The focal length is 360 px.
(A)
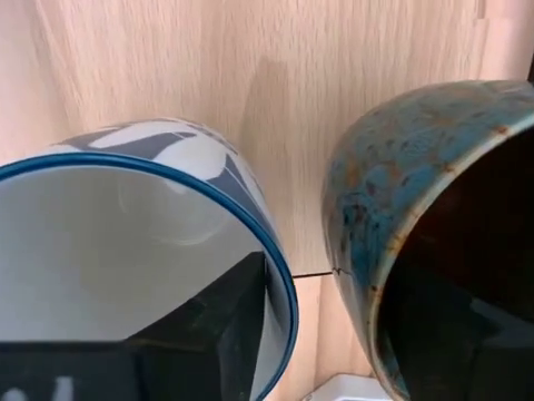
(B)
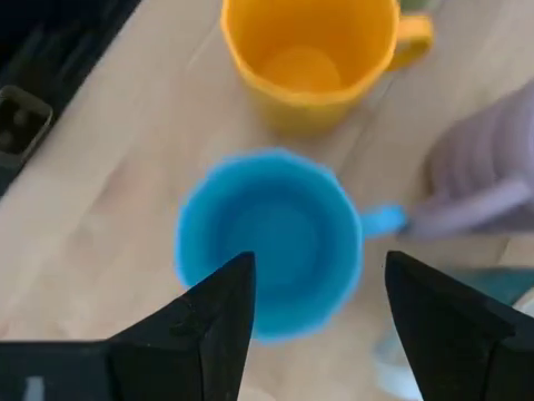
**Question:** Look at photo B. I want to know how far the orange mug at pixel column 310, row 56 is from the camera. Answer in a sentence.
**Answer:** The depth is 0.270 metres.

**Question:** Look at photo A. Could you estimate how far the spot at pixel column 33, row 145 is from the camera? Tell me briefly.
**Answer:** About 0.223 metres from the camera.

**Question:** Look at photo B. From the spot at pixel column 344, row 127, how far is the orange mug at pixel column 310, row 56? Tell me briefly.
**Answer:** Approximately 0.059 metres.

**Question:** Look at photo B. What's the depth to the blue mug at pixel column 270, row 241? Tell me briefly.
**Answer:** 0.245 metres.

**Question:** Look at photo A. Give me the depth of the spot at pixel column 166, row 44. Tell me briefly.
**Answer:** Around 0.166 metres.

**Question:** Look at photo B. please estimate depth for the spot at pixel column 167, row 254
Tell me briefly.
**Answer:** Close to 0.266 metres.

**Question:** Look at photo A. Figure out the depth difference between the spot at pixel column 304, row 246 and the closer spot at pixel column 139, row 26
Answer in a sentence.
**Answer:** My estimate is 0.047 metres.

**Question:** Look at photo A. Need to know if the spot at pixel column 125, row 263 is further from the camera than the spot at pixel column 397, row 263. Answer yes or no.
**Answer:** Yes

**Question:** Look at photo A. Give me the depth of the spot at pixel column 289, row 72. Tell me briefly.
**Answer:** 0.173 metres, roughly.

